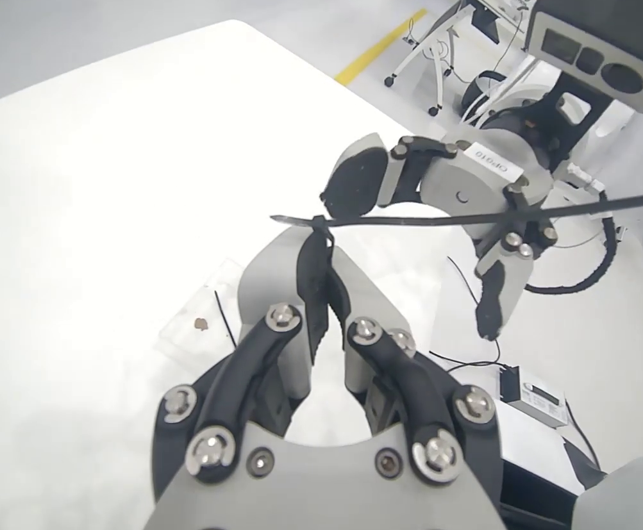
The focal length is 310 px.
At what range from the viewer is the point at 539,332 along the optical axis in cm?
150.1

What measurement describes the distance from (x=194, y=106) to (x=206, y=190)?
0.161m

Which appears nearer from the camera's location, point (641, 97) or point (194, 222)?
point (641, 97)

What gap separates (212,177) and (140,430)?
28.3cm

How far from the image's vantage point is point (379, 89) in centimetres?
215.5

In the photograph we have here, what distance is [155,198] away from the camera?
0.342 metres

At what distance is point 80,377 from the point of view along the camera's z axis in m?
0.242

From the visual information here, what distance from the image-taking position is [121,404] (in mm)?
245

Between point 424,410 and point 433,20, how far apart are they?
476.6 cm

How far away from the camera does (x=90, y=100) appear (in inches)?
14.49

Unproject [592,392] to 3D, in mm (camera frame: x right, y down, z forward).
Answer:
(1308, 623, 1420)

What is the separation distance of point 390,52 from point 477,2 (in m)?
1.109

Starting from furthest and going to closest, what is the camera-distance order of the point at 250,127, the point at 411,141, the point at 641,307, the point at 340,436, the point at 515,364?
the point at 641,307 → the point at 515,364 → the point at 250,127 → the point at 340,436 → the point at 411,141

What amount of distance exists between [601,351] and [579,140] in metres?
2.021

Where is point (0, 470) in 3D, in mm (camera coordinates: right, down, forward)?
(-218, 140, 197)

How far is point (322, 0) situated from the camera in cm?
265.9

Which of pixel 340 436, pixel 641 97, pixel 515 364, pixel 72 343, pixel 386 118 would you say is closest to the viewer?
pixel 641 97

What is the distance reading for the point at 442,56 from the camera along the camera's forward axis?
240.3cm

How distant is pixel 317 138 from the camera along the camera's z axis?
0.512 m

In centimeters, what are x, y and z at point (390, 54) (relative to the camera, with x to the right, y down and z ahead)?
(61.7, -190.5, 261.2)

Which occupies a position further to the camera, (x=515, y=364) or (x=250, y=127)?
(x=515, y=364)

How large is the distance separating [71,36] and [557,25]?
1.991 meters

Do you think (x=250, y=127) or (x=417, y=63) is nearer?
(x=250, y=127)
